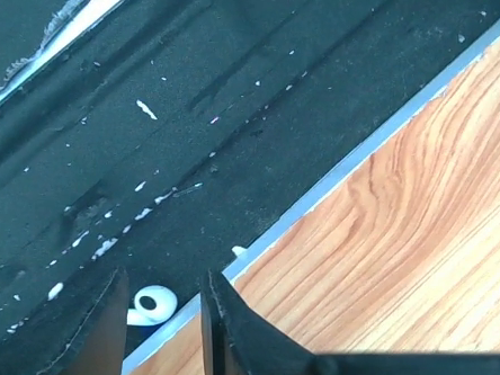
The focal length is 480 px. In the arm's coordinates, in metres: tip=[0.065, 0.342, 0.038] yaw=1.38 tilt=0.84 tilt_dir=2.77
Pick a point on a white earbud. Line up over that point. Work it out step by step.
White earbud: at (154, 301)
Spot straight below the gripper: (151, 269)
Error right in the image ≈ 0.001 m
Error up in the image ≈ -0.012 m
Image right, in the arm's axes = (cos(yaw), sin(yaw)) = (cos(1.38), sin(1.38)) = (0.190, 0.982)
Image up, in the arm's axes = (-sin(yaw), cos(yaw)) = (-0.982, 0.190)
Move = error right · image right + error up · image up = 0.001 · (0.190, 0.982) + (-0.012) · (-0.982, 0.190) = (0.012, -0.001) m
Target = tip + move = (0.065, 0.342) + (0.012, -0.001) = (0.077, 0.341) m
Distance to move = √(0.012² + (-0.001)²) = 0.012 m
Lined up already (within 0.02 m)? 0.012 < 0.02, so yes
